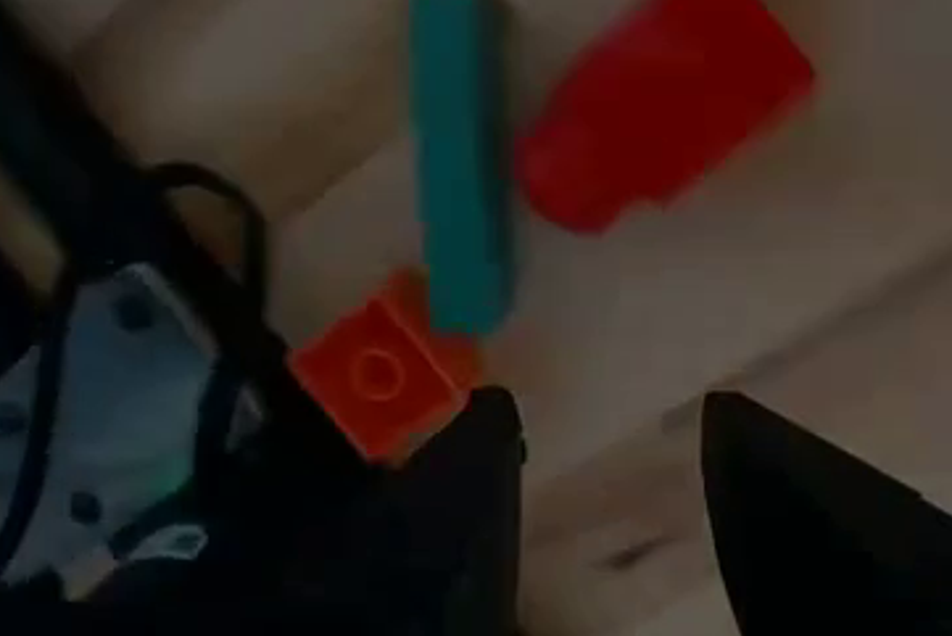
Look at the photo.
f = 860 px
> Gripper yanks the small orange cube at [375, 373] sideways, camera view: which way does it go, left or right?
right
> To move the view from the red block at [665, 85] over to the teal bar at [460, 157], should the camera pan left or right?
left
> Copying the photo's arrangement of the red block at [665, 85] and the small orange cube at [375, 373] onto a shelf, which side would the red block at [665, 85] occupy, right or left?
right
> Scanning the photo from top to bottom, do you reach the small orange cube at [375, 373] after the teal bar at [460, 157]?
yes
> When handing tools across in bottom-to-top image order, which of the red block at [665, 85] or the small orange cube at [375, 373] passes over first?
the small orange cube
